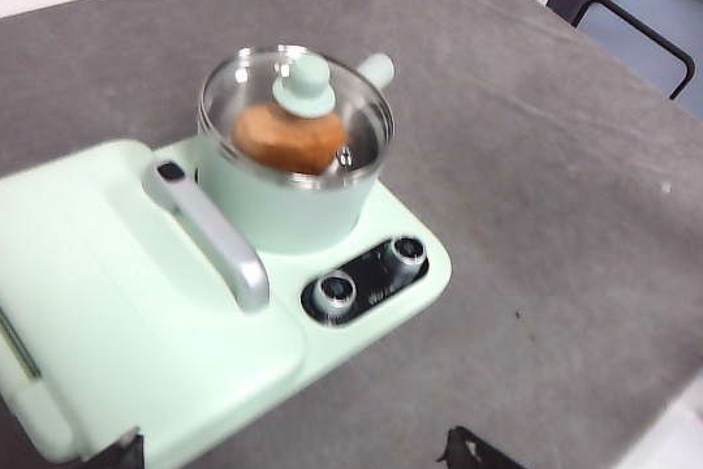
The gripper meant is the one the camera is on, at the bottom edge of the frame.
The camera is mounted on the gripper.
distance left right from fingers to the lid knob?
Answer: 0.2 inches to the right
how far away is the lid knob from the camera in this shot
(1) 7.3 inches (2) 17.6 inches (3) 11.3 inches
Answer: 2
